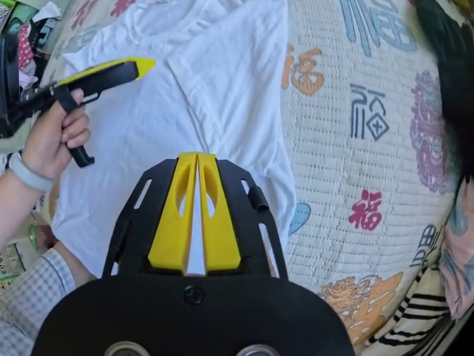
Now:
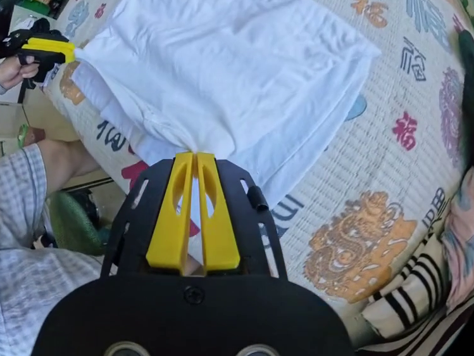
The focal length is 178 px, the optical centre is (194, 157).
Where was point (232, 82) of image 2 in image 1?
hidden
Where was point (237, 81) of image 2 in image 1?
hidden
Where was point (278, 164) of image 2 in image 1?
hidden
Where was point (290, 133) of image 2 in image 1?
hidden
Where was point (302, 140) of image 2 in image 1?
hidden
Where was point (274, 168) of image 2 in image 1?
hidden
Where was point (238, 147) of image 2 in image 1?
hidden
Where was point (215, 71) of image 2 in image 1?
hidden
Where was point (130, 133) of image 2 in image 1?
hidden
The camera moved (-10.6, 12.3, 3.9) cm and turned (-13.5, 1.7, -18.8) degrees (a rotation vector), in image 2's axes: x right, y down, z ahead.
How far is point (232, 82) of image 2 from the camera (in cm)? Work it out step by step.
Same point in image 1: hidden, so can't triangulate
Estimated depth ≈ 20.6 cm
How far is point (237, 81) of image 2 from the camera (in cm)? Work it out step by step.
Same point in image 1: hidden, so can't triangulate
Estimated depth ≈ 20.5 cm
